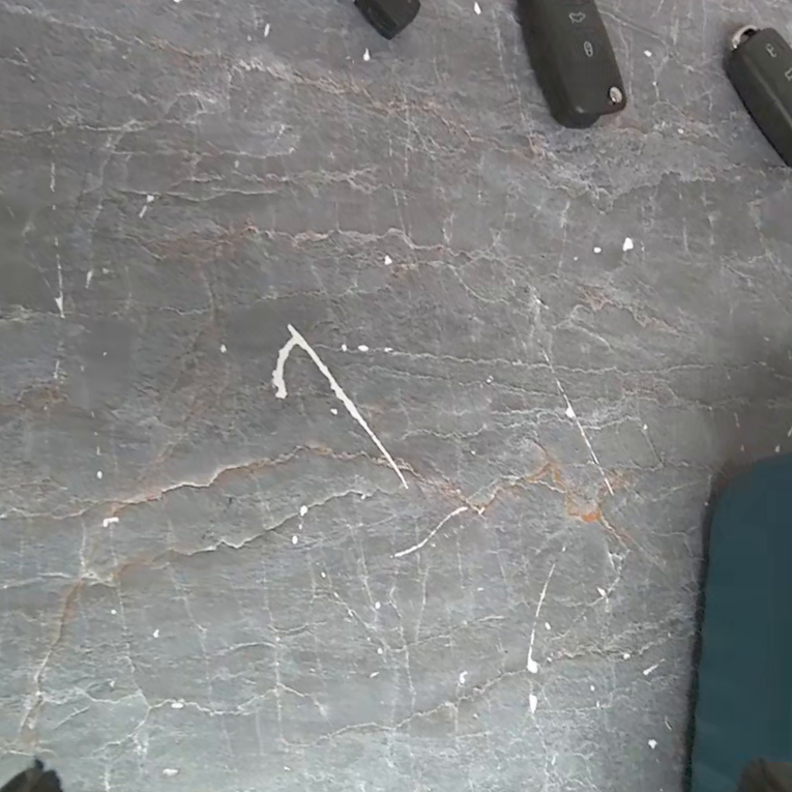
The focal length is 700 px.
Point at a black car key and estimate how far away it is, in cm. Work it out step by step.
Position in the image: (572, 56)
Edge pixels: (529, 56), (604, 27)
Span in the image = sqrt((604 - 529)^2 + (56 - 27)^2) = 80 px
True span: about 3.4 cm
Distance from the camera = focal length * true span / span in the image = 700 * 3.4 / 80 = 29.8 cm
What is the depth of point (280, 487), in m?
0.24
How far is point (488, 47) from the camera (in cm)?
29.8
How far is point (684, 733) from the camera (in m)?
0.28
